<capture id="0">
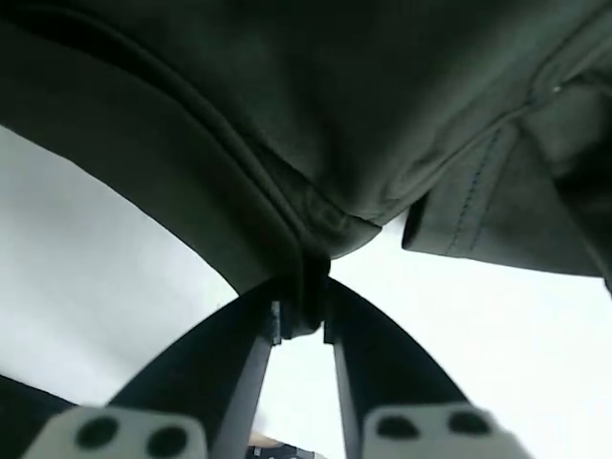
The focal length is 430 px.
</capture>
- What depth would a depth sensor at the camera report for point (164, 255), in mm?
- roughly 157 mm
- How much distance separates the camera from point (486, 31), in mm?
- roughly 91 mm
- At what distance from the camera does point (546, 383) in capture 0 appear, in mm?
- roughly 186 mm
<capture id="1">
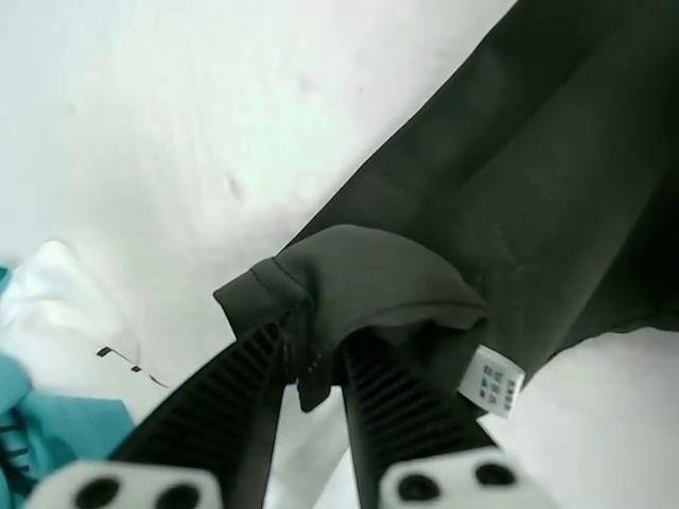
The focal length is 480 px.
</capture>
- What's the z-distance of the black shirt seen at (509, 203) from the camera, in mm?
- roughly 145 mm
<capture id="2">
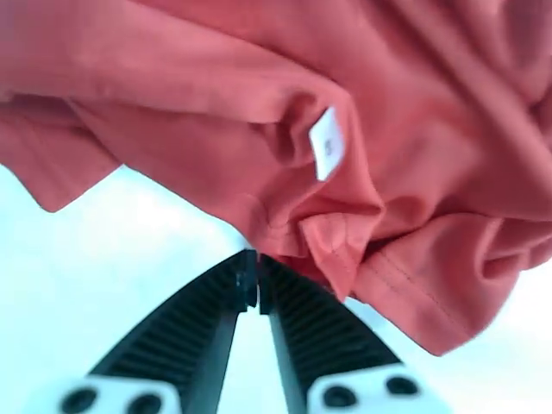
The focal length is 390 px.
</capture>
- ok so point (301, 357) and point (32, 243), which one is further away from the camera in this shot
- point (32, 243)
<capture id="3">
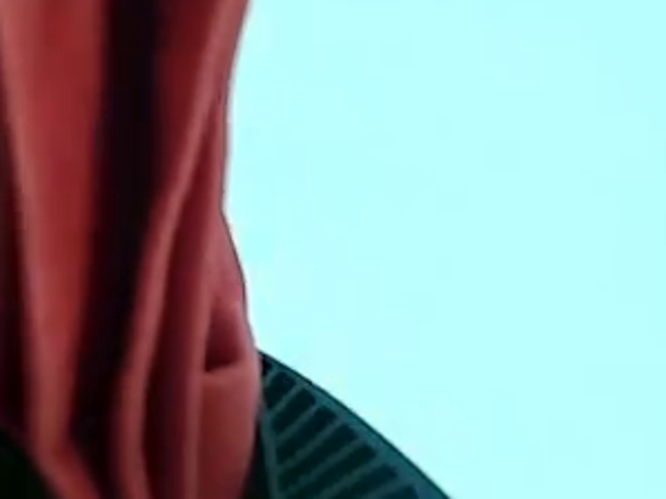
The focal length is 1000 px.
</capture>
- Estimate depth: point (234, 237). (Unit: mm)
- roughly 166 mm
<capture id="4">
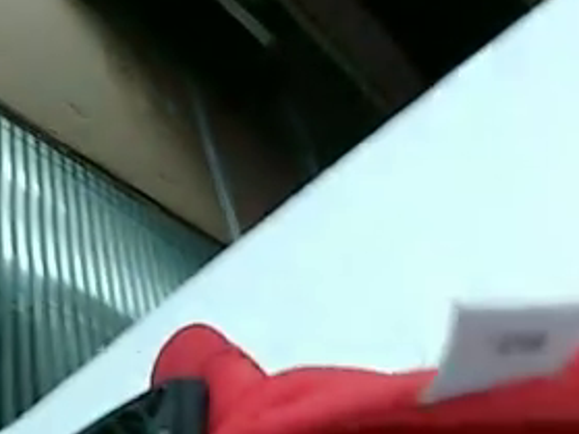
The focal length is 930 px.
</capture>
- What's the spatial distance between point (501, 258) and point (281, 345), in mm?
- roughly 149 mm
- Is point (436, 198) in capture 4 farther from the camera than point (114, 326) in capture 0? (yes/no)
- yes
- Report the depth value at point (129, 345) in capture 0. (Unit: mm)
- roughly 199 mm
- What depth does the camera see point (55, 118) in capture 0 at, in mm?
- roughly 123 mm
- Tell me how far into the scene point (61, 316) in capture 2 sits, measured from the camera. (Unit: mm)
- roughly 188 mm
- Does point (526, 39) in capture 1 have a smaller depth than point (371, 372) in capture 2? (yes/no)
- no
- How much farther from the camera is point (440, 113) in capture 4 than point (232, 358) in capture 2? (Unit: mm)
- 396 mm
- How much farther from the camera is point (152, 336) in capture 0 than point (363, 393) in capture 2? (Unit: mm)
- 117 mm
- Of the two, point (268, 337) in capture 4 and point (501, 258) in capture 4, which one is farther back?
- point (268, 337) in capture 4
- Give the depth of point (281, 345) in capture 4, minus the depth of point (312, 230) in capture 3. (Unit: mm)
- 403 mm
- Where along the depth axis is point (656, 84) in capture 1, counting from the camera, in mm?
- roughly 139 mm
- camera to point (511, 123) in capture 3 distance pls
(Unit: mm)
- roughly 185 mm
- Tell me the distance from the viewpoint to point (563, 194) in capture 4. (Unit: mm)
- roughly 499 mm
